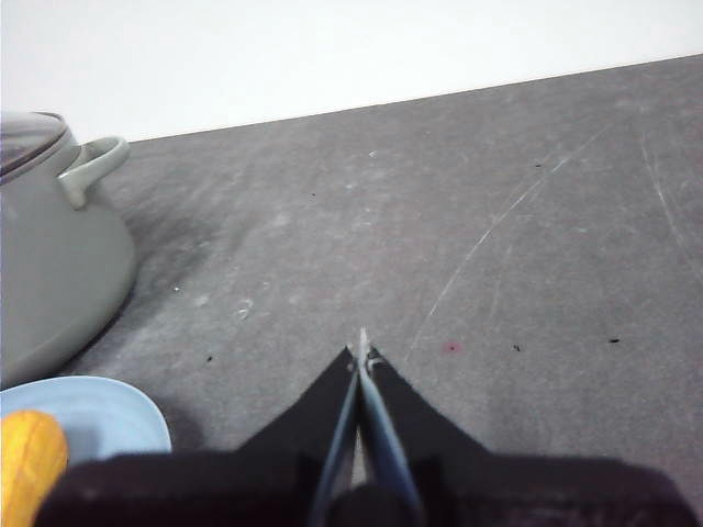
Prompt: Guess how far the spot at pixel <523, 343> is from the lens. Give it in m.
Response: about 0.289 m

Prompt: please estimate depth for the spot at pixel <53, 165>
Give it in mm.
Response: about 314 mm

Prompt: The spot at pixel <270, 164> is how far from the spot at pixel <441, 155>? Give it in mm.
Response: about 211 mm

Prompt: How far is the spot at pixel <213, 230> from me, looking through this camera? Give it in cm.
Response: about 48.9 cm

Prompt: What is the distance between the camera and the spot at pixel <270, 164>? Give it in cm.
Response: about 61.0 cm

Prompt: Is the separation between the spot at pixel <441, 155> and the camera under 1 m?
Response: yep

